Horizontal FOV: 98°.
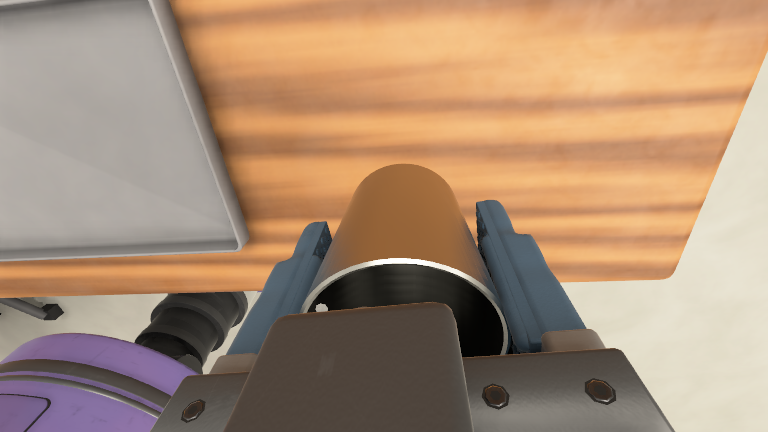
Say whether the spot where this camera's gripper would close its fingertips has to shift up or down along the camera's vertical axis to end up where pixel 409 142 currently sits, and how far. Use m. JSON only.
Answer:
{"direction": "up", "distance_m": 0.078}

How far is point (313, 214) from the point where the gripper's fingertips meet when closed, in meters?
0.218

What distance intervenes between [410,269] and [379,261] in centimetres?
9.1

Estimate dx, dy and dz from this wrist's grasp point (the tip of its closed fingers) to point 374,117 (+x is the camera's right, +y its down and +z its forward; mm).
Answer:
(-18, -99, 146)

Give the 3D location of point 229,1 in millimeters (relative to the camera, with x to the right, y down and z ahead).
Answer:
(-122, -170, 266)

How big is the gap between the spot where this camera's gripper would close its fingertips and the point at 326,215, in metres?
0.213

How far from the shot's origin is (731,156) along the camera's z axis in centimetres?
107.5

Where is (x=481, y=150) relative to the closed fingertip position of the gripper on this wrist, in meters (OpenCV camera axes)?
(0.082, -0.071, 0.155)

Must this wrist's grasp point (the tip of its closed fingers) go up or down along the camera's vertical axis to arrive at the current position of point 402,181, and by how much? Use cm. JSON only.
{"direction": "up", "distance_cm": 2.4}

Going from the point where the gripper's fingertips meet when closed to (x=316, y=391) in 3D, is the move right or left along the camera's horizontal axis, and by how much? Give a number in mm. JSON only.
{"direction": "left", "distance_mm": 18}

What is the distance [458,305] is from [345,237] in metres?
0.061

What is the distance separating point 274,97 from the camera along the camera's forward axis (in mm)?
301

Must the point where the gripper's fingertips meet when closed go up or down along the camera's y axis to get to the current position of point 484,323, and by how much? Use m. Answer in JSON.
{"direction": "down", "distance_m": 0.029}

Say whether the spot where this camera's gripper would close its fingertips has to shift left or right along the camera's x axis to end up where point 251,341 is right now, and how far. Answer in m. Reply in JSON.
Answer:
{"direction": "left", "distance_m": 0.047}

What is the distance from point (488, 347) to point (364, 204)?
6.7cm

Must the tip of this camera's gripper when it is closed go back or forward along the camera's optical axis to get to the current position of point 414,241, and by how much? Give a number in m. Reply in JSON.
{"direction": "back", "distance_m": 0.061}

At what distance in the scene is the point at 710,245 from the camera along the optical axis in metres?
1.239

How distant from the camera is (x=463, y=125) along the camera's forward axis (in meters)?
0.302

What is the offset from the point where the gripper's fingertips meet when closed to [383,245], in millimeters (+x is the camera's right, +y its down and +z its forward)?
(-9, -1, -62)

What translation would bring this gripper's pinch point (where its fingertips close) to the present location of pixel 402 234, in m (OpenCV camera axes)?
(-0.004, -0.004, -0.058)
